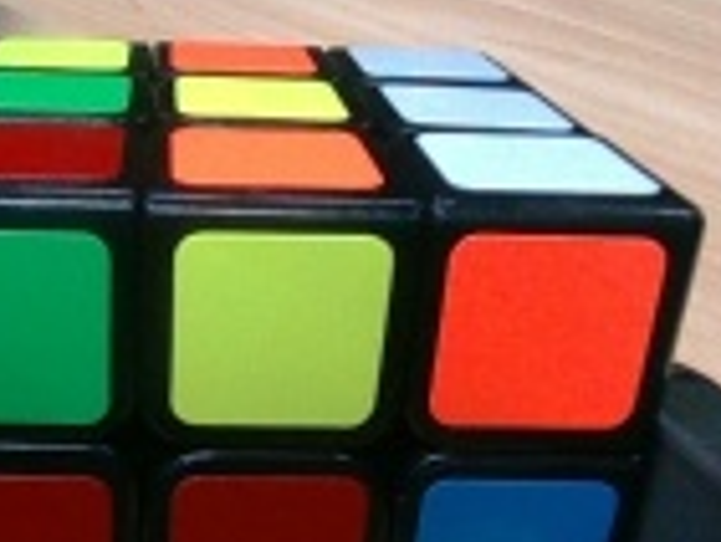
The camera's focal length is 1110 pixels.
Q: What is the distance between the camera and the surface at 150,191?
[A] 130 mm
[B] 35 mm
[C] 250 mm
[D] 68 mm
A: [D]
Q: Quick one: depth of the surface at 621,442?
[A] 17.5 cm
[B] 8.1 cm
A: [B]
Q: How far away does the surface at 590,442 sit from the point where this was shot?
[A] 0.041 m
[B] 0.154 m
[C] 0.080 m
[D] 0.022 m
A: [C]
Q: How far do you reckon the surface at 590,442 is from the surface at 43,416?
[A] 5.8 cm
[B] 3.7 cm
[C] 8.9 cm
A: [B]
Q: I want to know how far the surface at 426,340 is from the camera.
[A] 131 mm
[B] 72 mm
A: [B]
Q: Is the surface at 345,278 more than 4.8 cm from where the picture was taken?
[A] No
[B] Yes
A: [B]
